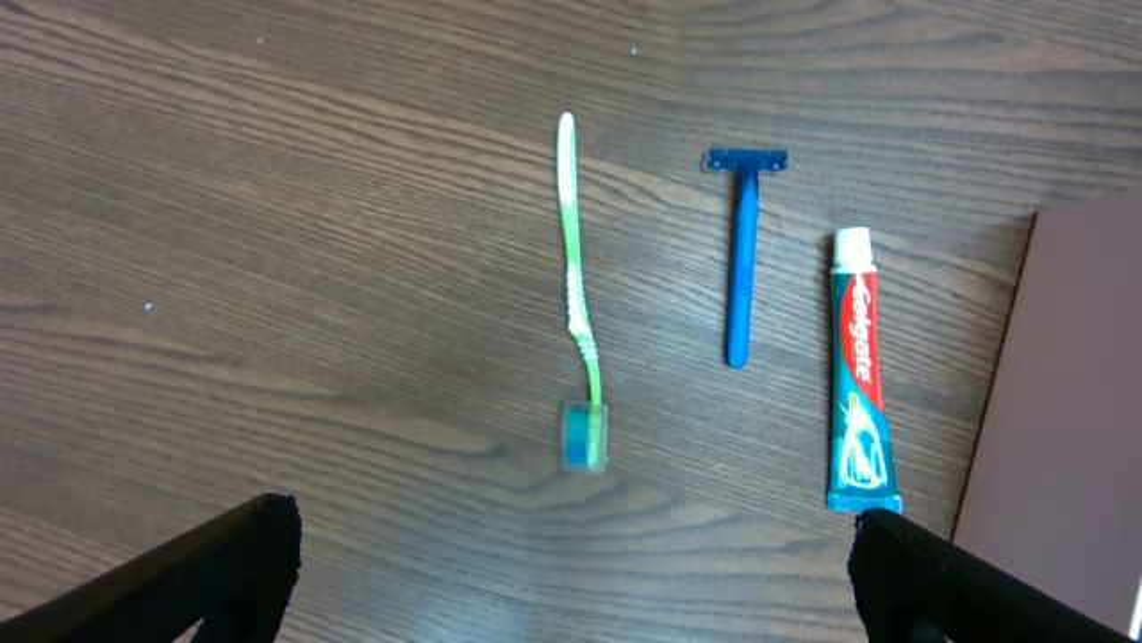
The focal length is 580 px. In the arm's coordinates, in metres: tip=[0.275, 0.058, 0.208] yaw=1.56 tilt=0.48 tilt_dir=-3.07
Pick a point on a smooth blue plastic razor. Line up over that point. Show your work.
Smooth blue plastic razor: pixel (746, 161)
Where the gripper would land: (586, 395)
Gap right in the picture ≈ 0.082 m
Gap up in the picture ≈ 0.123 m
Picture right, in the arm's axes = (cos(yaw), sin(yaw)) = (cos(1.56), sin(1.56)) = (0.011, 1.000)
Picture up, in the arm's axes = (-sin(yaw), cos(yaw)) = (-1.000, 0.011)
Move = gap right × picture right + gap up × picture up = 0.082 × (0.011, 1.000) + 0.123 × (-1.000, 0.011) = (-0.122, 0.083) m
New position = tip + move = (0.275, 0.058) + (-0.122, 0.083) = (0.153, 0.141) m
Distance to move = √((-0.122)² + 0.083²) = 0.148 m
Already lined up (within 0.02 m)? 0.148 ≥ 0.02, so no
